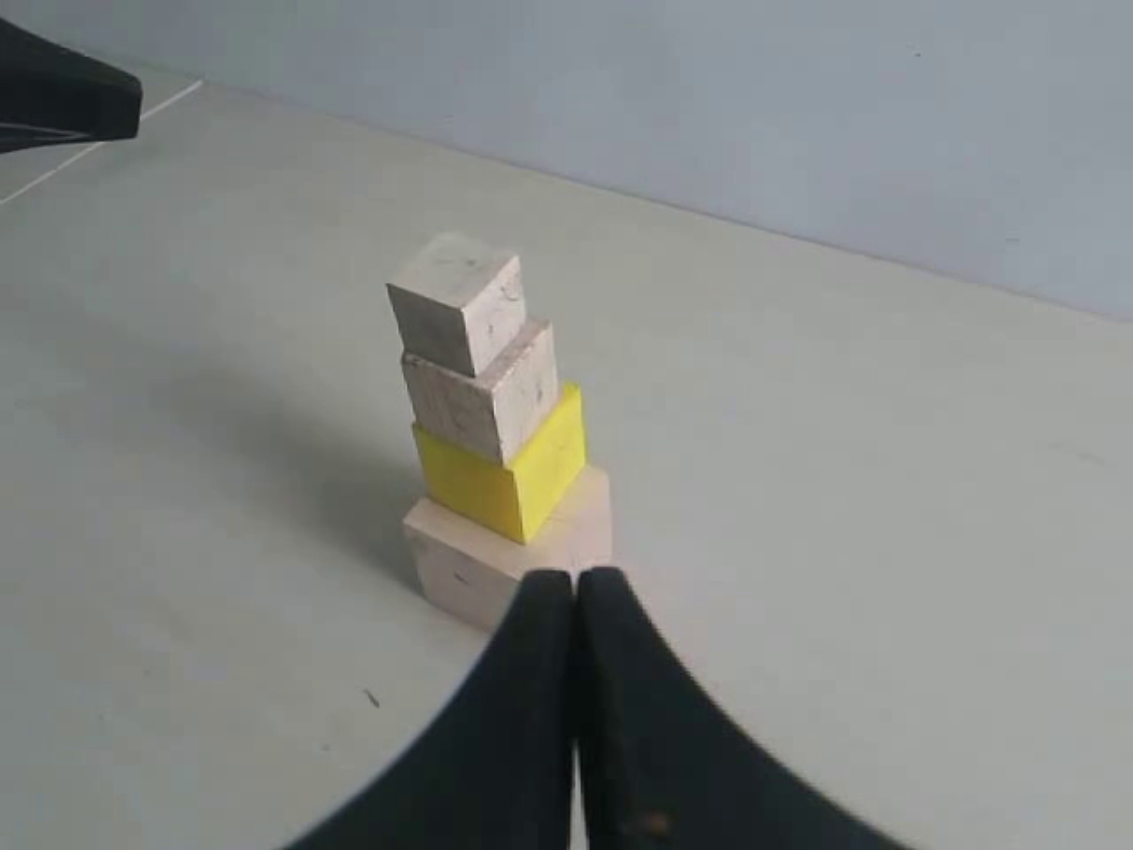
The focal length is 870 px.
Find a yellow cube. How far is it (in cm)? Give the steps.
Position in the image: (514, 496)
Edges: (430, 493), (584, 453)
Apparent size = √((584 − 430)² + (493 − 453)²) = 159 px
Real size ≈ 8.2 cm
Depth = focal length × real size / apparent size = 870 × 8.2 / 159 = 44.9 cm
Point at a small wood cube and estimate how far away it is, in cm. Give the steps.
Position in the image: (457, 293)
Edges: (398, 275), (520, 327)
Apparent size = √((520 − 398)² + (327 − 275)²) = 133 px
Real size ≈ 5.7 cm
Depth = focal length × real size / apparent size = 870 × 5.7 / 133 = 37.3 cm
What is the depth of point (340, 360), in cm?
67.5
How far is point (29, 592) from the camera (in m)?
0.545
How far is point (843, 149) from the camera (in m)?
0.660
